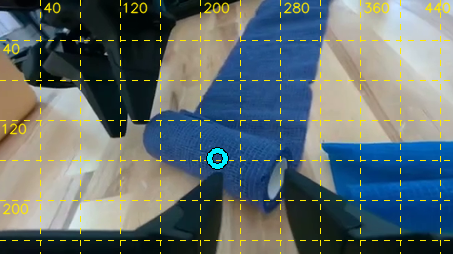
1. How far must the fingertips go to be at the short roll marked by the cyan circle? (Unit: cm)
Approx. 3.6 centimetres
